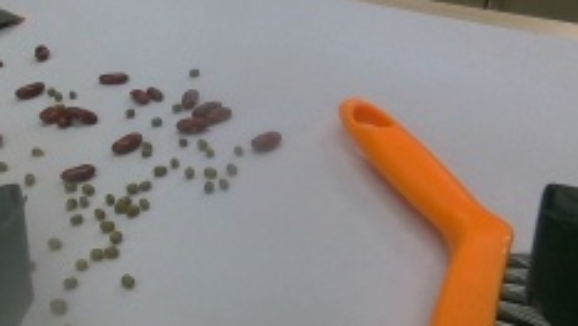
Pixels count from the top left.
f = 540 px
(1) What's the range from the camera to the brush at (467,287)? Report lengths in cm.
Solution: It's about 17.2 cm away.
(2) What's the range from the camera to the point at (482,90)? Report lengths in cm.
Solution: It's about 31.9 cm away.
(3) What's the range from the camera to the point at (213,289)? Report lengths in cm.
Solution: It's about 18.1 cm away.
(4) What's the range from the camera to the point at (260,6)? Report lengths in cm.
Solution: It's about 43.0 cm away.
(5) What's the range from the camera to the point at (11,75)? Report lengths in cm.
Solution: It's about 31.1 cm away.
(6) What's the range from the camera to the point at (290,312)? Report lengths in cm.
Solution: It's about 17.6 cm away.
